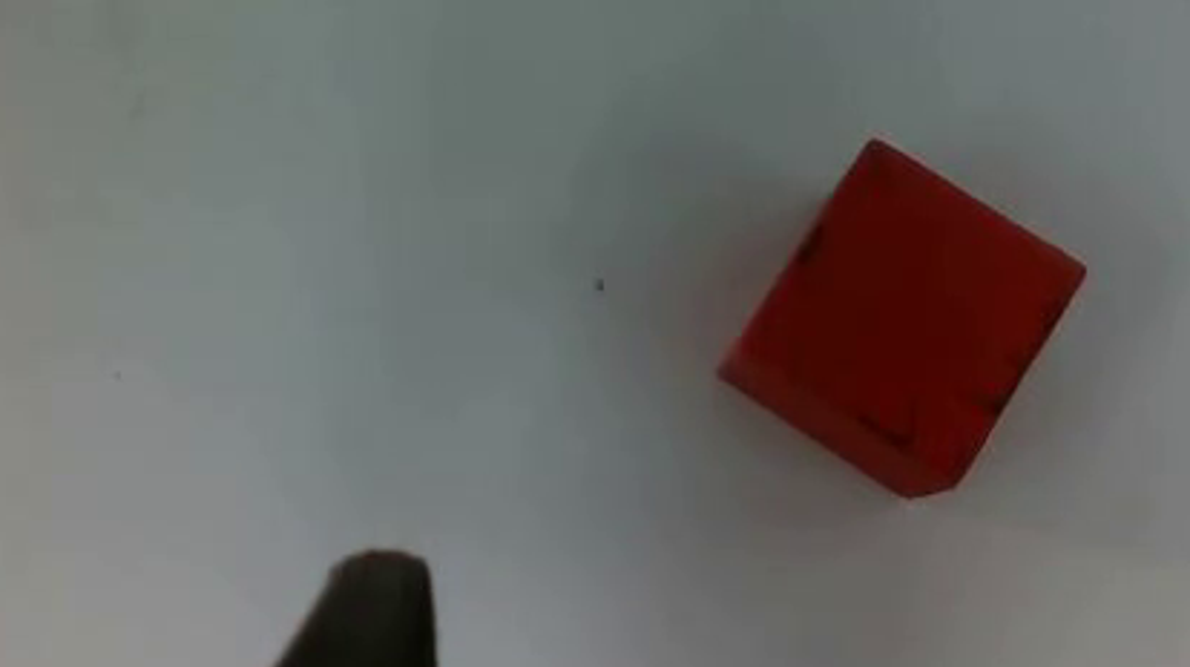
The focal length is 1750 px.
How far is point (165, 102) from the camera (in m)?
0.409
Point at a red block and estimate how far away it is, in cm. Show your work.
Position in the image: (906, 317)
Edges: (795, 252), (1014, 395)
Span in pixels = sqrt((1014 - 795)^2 + (395 - 252)^2) = 262 px
True span ≈ 4.9 cm
Depth = focal length * true span / span in pixels = 1750 * 4.9 / 262 = 32.7 cm
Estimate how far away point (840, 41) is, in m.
0.406
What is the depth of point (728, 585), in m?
0.380
